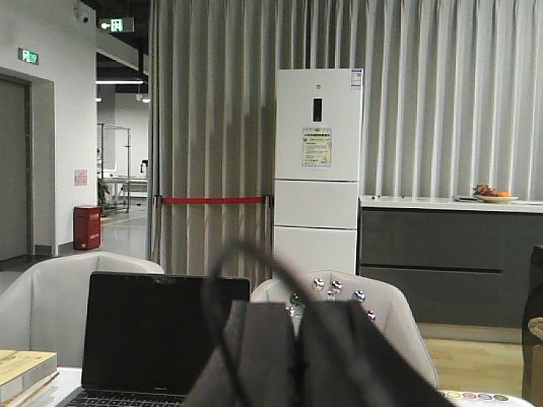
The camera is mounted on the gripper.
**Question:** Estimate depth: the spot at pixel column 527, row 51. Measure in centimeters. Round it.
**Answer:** Maybe 366 centimeters.

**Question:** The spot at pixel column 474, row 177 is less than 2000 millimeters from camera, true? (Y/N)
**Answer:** N

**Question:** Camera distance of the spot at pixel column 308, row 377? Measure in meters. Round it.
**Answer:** Its depth is about 0.09 meters.

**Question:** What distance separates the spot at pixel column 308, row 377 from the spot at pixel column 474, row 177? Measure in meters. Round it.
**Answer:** I get 4.06 meters.

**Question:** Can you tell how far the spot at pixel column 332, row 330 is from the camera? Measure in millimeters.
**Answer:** Maybe 98 millimeters.

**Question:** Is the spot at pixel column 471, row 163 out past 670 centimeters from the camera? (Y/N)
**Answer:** N

